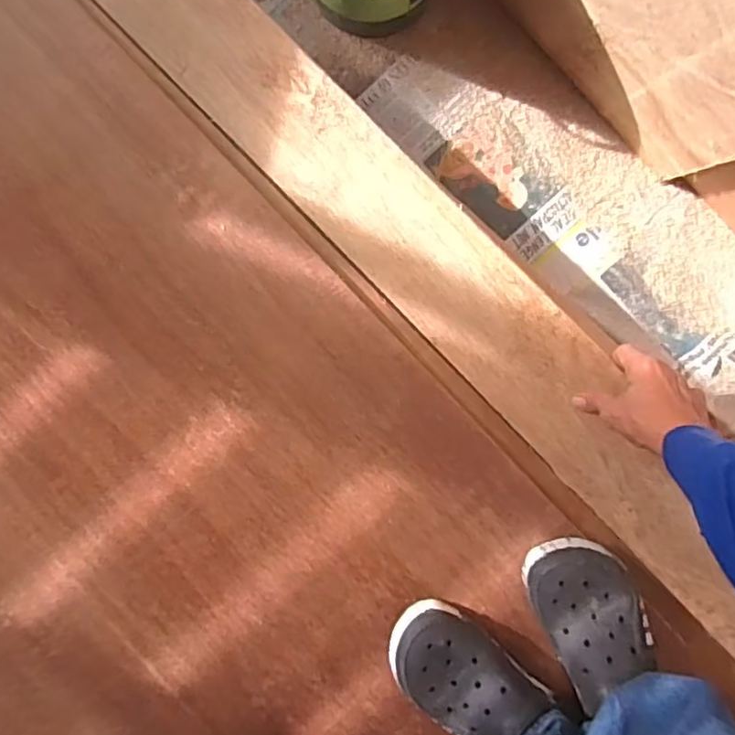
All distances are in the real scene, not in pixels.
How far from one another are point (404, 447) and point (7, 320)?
0.506 metres

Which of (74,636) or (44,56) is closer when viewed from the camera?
(44,56)

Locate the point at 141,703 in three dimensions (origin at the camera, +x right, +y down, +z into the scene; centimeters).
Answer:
(-28.2, 41.2, 78.7)

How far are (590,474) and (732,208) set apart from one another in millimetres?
352

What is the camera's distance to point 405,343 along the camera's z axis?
0.729 m

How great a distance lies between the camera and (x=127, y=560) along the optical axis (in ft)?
2.512

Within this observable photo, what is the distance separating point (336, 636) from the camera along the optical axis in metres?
0.781

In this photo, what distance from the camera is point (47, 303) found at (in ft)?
2.341

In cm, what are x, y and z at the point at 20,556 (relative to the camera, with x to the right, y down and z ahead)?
(-43.2, 23.2, 76.2)

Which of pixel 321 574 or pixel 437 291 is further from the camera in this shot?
pixel 321 574

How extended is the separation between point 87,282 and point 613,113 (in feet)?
2.158

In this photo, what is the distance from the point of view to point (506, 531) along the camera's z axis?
2.496ft

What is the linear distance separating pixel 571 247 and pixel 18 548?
30.84 inches

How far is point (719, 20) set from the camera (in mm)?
468

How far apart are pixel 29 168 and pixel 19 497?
0.402 m

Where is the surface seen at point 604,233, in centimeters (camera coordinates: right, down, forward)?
(29.3, -16.8, 75.1)

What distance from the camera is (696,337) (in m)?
0.765

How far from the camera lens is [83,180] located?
689 mm

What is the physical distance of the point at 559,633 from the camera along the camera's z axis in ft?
2.369

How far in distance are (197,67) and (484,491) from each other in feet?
1.997

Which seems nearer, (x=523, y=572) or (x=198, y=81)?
(x=198, y=81)
